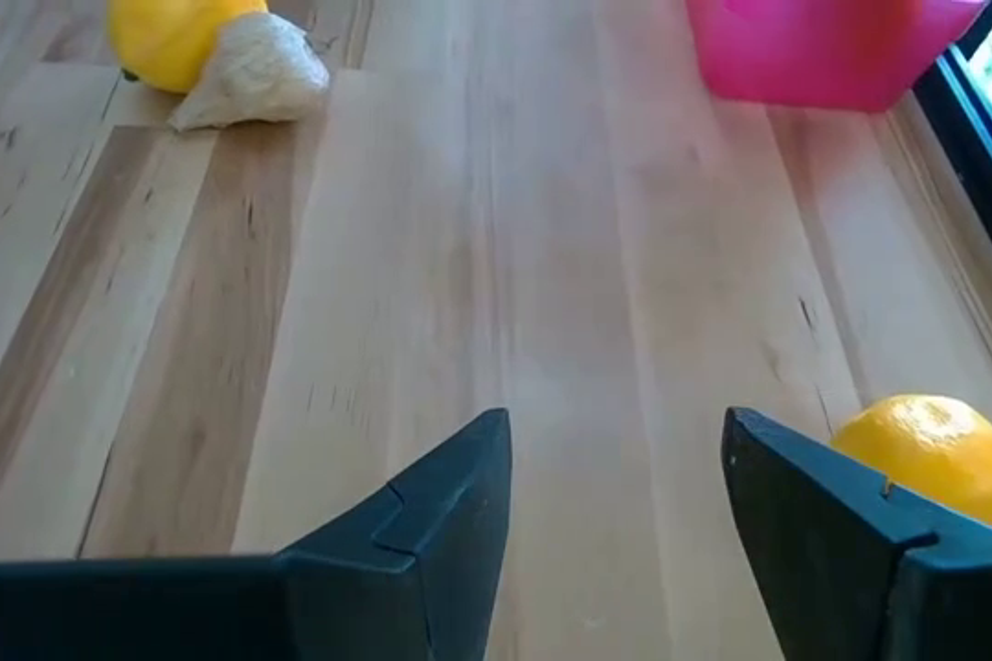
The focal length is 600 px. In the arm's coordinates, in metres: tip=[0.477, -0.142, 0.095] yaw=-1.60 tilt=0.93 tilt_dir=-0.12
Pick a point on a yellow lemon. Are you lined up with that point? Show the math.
Yellow lemon: pixel (919, 437)
Spot straight below the gripper: (570, 554)
Gap right in the image ≈ 0.099 m
Gap up in the image ≈ 0.026 m
Image right, in the arm's axes = (cos(yaw), sin(yaw)) = (cos(-1.60), sin(-1.60)) = (-0.029, -1.000)
Image up, in the arm's axes = (-sin(yaw), cos(yaw)) = (1.000, -0.029)
Move = gap right × image right + gap up × image up = 0.099 × (-0.029, -1.000) + 0.026 × (1.000, -0.029) = (0.023, -0.100) m
Target = tip + move = (0.477, -0.142) + (0.023, -0.100) = (0.500, -0.242) m
Distance to move = √(0.023² + (-0.100)²) = 0.103 m
Lined up (within 0.02 m)? 0.103 ≥ 0.02, so no
